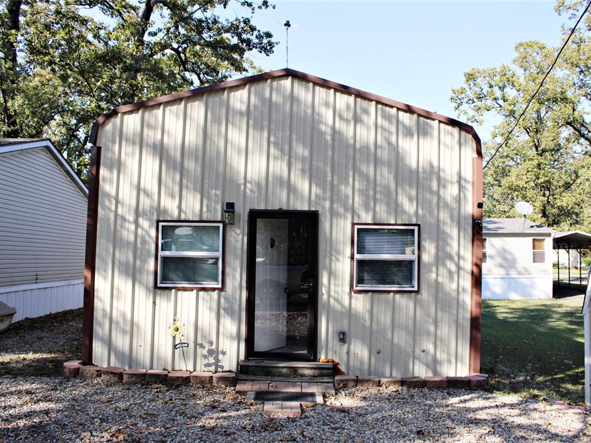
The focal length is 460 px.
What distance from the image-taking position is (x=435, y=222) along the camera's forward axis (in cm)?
636

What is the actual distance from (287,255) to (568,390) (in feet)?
14.0

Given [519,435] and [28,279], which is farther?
[28,279]

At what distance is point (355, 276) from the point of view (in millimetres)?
6258

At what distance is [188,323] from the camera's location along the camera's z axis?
6.23 metres

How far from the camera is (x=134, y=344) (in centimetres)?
625

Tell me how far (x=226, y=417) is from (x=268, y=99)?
13.7 ft

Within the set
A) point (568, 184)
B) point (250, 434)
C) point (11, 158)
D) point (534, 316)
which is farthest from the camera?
point (568, 184)

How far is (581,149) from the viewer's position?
2706 centimetres

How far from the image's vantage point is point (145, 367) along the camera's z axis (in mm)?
6194

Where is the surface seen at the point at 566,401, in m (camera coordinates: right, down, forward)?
(3.39, 2.26, 5.71)

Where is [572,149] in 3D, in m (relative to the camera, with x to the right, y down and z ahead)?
(17.01, -4.41, 28.06)

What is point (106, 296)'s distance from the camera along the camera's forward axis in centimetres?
631

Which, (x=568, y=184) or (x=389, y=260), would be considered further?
(x=568, y=184)

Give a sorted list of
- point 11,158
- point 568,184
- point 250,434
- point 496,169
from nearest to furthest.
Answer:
point 250,434 → point 11,158 → point 568,184 → point 496,169

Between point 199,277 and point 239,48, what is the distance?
13968 mm

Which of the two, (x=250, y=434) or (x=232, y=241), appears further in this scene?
(x=232, y=241)

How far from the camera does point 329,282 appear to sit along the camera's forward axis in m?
6.27

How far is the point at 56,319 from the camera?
11326mm

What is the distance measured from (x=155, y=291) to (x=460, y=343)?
4231 millimetres

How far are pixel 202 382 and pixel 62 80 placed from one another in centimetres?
1461

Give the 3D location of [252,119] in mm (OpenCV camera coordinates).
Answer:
(-606, -1446, 6472)

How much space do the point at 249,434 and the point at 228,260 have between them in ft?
8.06
